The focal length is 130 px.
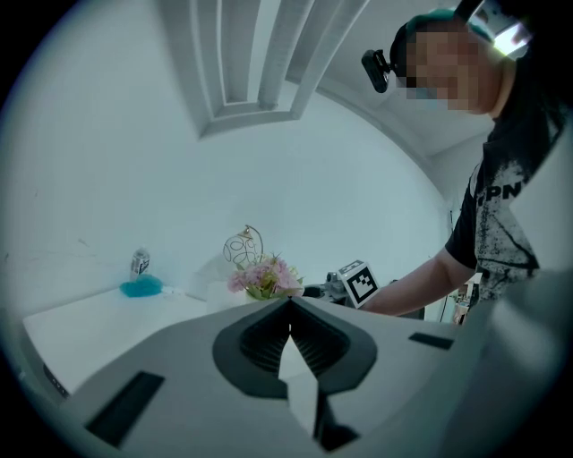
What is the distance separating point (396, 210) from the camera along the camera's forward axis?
37.98 inches

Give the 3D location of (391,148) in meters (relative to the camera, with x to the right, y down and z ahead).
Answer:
(1.102, -0.868, 1.092)

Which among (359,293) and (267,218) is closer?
(359,293)

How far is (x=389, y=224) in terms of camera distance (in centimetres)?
92.0

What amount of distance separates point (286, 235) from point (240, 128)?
2.350ft

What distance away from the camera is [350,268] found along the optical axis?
0.24m

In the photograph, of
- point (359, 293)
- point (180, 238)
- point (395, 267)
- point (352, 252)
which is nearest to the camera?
point (359, 293)

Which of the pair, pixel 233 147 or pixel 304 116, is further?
pixel 304 116

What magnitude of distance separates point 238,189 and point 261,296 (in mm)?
576

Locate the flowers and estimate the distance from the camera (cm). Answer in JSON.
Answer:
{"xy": [263, 277], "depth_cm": 21.2}

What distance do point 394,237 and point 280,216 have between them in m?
0.93

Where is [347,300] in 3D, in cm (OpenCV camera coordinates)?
(11.2, 13.2, 22.3)

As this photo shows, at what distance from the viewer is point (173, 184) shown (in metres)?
0.56

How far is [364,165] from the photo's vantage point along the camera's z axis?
916mm

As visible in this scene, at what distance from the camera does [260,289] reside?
0.711 ft

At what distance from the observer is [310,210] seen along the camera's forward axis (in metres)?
0.74

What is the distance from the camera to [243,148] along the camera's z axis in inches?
26.81

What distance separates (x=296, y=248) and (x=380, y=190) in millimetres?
847
